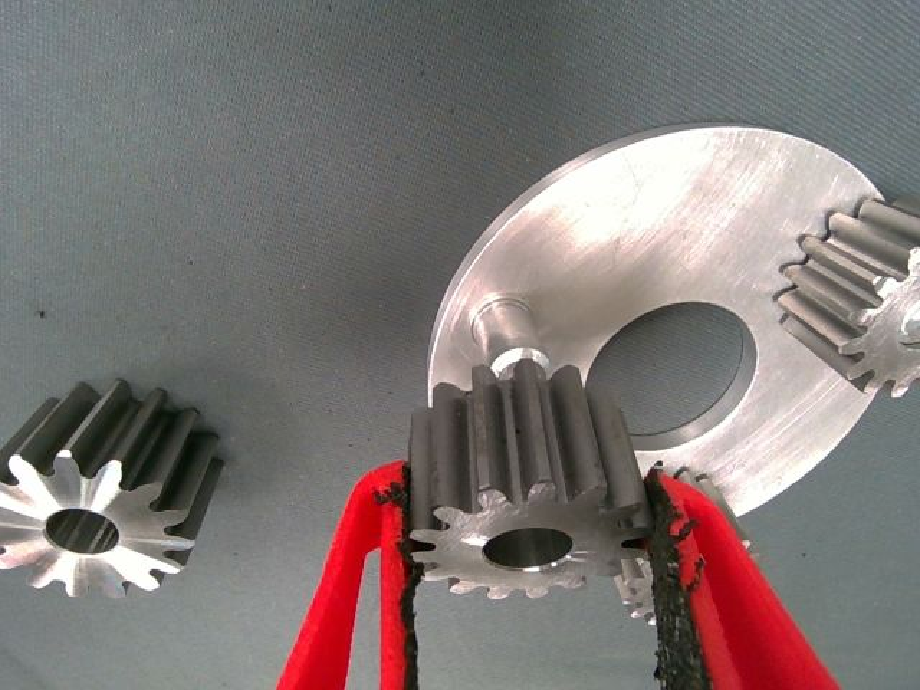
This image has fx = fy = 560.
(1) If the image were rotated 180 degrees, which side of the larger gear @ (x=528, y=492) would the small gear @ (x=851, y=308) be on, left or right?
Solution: Left.
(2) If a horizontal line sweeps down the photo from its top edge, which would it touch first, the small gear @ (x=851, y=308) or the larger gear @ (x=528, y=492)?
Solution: The small gear.
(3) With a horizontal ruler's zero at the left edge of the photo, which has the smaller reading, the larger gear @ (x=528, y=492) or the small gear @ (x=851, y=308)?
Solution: The larger gear.
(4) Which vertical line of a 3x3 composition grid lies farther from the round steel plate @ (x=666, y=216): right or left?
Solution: Left.
